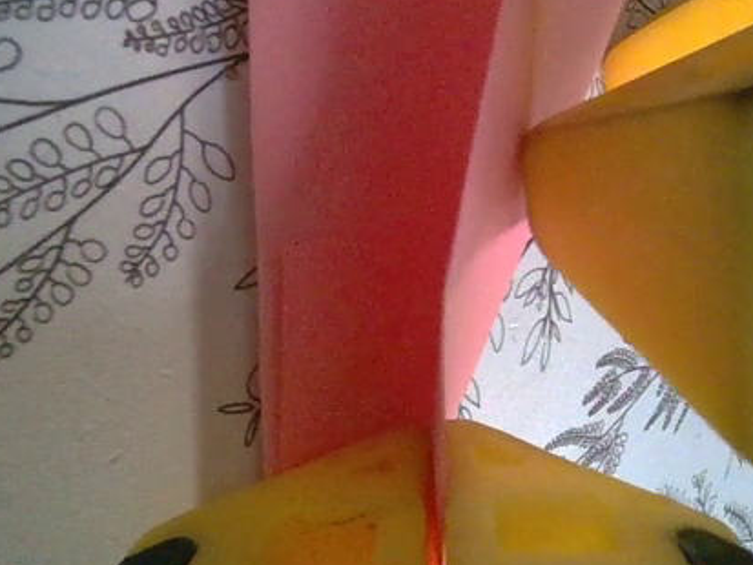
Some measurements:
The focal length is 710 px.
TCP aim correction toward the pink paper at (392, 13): 0.5 cm to the left / 5.4 cm up.
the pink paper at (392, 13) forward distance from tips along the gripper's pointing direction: 1.7 cm.
